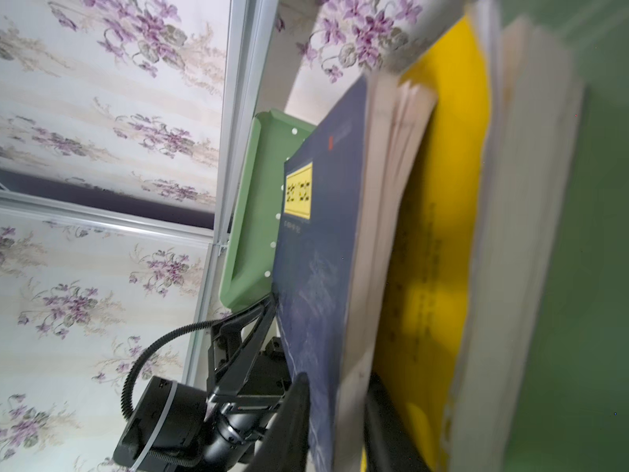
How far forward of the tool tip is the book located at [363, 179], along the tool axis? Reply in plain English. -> Counting only the direction the gripper points, the book located at [363, 179] is ahead of the jaw tips by 0.015 metres.
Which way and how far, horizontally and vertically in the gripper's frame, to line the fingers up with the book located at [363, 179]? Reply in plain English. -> The sideways and vertical offset from the gripper's axis to the book located at [363, 179] is 0.009 metres right and 0.066 metres up.
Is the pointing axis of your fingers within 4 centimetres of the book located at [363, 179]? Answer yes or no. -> No
